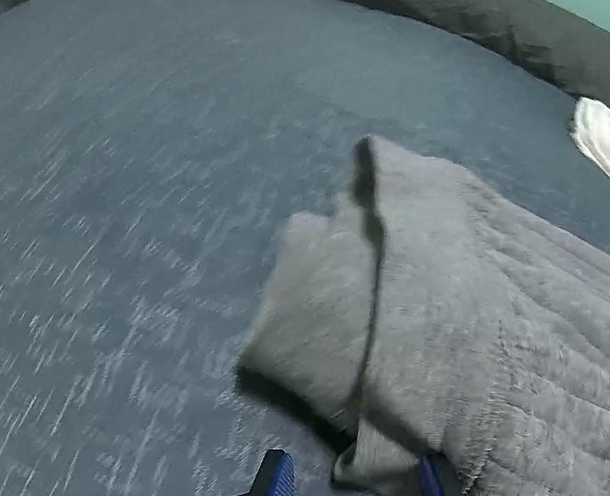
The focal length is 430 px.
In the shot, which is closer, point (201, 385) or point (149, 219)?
point (201, 385)

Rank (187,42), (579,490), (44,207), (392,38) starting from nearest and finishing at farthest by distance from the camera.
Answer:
(579,490) < (44,207) < (187,42) < (392,38)

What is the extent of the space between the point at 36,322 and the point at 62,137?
5.23 inches

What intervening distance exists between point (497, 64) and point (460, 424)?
73.0 cm

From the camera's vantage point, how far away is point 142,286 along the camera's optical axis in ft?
0.517

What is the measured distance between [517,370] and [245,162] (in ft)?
0.581

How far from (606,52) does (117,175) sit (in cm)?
99.5

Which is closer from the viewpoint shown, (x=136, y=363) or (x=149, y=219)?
(x=136, y=363)

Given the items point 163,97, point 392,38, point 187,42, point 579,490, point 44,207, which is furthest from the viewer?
point 392,38

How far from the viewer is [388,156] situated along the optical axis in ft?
0.619

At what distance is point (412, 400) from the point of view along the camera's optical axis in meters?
0.108

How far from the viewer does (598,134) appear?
19.69 inches

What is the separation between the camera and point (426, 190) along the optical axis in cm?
17.5

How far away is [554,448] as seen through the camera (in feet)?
0.348

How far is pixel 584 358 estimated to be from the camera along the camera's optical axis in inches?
5.34

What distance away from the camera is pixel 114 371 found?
5.10 inches

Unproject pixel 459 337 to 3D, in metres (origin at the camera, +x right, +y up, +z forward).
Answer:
(0.046, -0.026, 0.121)

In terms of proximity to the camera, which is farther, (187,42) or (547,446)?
(187,42)

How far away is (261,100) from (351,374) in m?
0.244

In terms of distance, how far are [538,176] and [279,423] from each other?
0.349 meters

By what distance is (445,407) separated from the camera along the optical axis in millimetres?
107

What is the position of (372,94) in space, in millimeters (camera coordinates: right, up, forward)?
(57, 143, 376)

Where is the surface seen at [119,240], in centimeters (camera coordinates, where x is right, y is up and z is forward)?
(-7.9, 0.7, 17.2)
